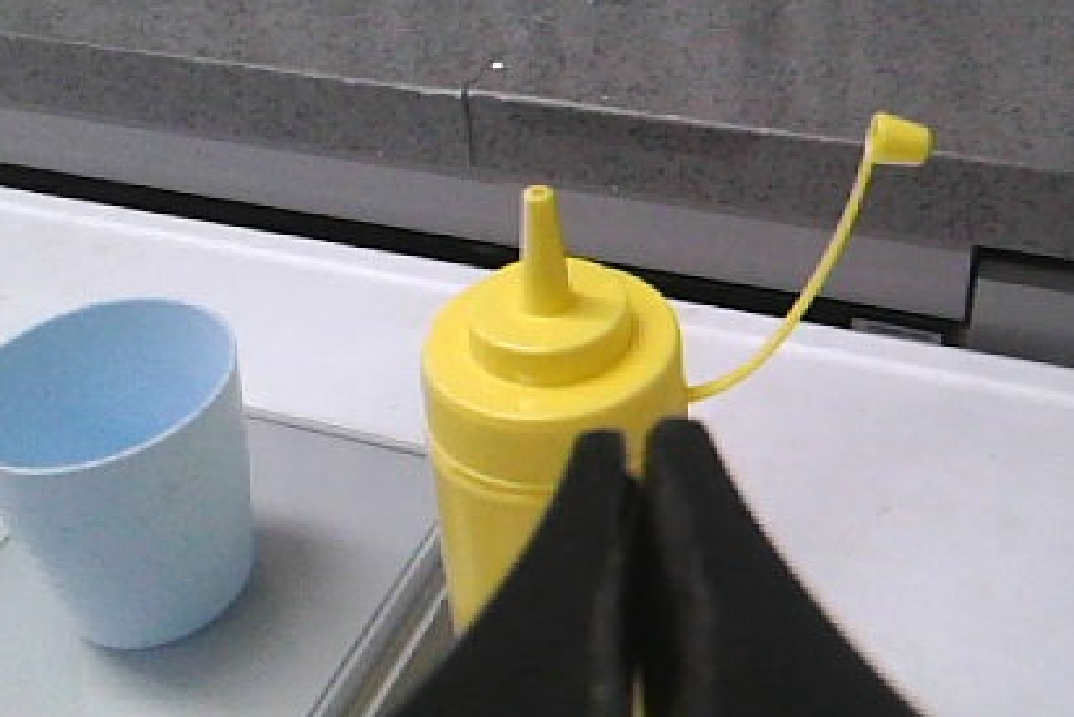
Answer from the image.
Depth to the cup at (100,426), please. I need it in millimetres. 392 millimetres.
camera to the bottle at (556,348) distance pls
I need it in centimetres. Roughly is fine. 28 centimetres.
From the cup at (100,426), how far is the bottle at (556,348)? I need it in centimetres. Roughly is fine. 19 centimetres.
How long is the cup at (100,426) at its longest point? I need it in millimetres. 101 millimetres.
